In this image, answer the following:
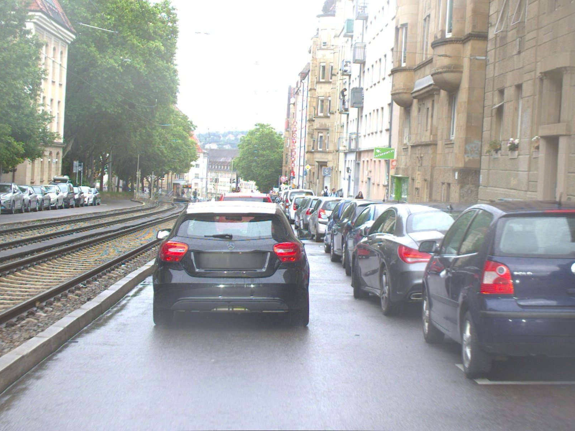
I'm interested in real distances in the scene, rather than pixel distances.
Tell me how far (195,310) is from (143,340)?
0.63 metres

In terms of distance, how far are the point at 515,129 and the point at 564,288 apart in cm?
2302

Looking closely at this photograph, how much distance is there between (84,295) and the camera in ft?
56.9

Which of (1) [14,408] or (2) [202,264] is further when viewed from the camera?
(2) [202,264]

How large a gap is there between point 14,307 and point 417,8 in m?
38.1

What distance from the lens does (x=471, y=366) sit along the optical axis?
9.92 metres

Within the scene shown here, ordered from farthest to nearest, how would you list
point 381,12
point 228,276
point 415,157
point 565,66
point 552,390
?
point 381,12 → point 415,157 → point 565,66 → point 228,276 → point 552,390

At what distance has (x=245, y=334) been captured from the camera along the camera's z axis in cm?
1300

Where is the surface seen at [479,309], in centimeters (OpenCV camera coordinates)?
(152, 74, 977)

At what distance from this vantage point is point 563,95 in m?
26.9

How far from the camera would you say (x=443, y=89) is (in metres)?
44.9

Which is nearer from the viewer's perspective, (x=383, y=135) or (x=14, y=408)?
(x=14, y=408)

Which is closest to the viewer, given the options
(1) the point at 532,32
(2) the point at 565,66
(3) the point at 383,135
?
(2) the point at 565,66

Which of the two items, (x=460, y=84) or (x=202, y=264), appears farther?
(x=460, y=84)

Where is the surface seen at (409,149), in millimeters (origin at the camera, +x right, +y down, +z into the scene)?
(5509, -2977, 55847)

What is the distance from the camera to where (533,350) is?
964cm

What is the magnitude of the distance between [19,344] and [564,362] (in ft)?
17.3

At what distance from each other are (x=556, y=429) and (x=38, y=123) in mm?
71204

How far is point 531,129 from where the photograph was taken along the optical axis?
31.3 m

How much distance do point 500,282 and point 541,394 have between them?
92 cm

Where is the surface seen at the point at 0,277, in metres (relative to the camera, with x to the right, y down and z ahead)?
(-4.54, 0.97, 19.43)

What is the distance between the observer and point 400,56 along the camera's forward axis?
6226cm

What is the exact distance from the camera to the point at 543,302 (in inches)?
380
